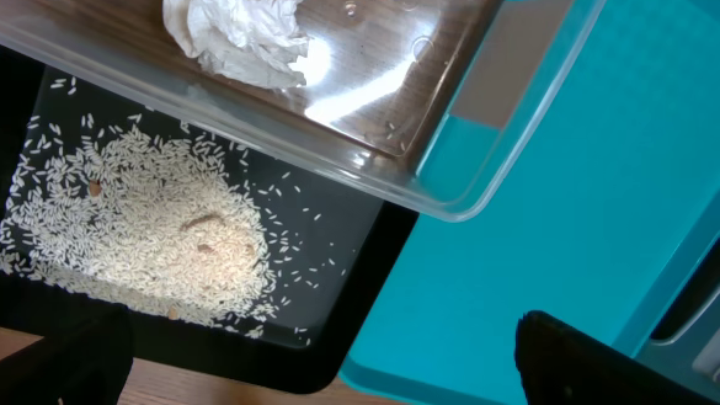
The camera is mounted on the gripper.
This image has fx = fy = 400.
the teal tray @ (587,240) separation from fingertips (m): 0.357
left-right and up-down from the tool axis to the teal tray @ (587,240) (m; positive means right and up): (0.237, -0.132)
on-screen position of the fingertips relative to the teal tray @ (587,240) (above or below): below
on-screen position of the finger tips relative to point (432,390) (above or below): above
